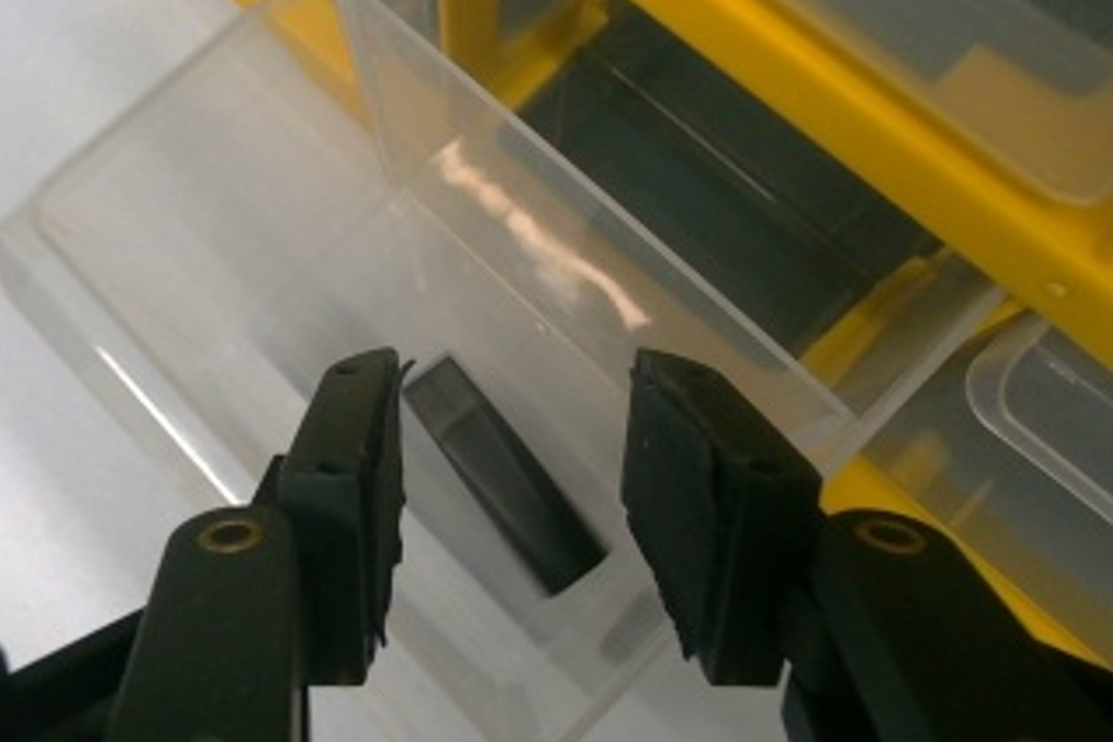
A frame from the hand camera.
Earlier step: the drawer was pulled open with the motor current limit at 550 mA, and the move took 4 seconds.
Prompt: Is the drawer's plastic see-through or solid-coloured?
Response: see-through

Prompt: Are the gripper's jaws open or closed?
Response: open

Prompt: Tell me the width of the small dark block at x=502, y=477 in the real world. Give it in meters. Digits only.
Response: 0.017

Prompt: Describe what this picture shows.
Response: A black two-fingered gripper is held over a clear plastic drawer with a dark, oblong object in it, pulled out from a yellow frame with other clear drawers.

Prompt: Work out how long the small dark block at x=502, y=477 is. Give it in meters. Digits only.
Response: 0.061

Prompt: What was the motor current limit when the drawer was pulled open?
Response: 550 mA

